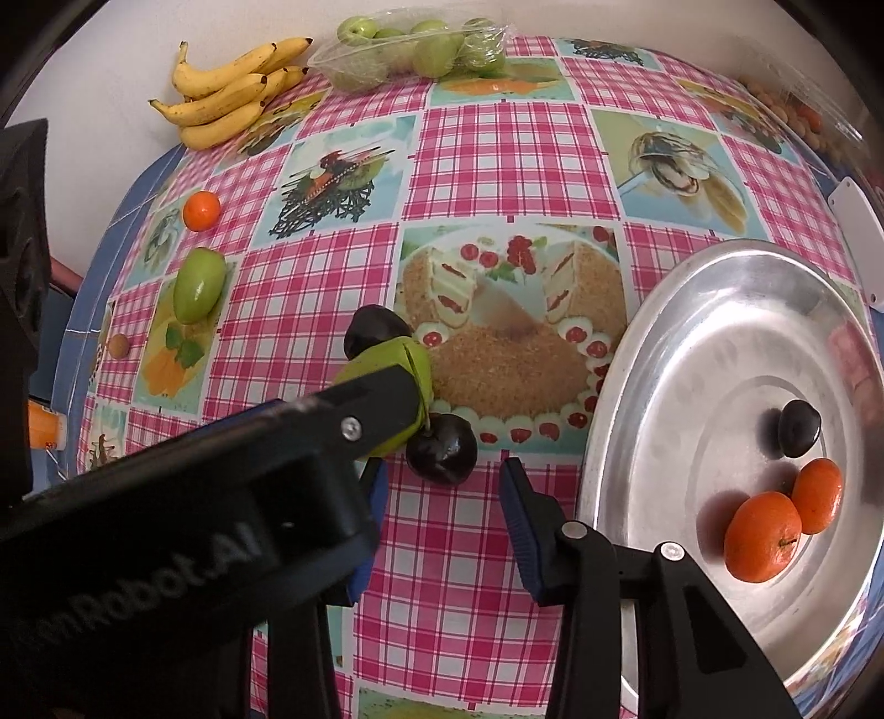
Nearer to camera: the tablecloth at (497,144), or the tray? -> tray
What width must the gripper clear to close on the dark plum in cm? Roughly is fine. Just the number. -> 3
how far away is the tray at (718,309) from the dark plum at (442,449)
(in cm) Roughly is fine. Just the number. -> 15
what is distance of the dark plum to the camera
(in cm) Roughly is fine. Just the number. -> 12
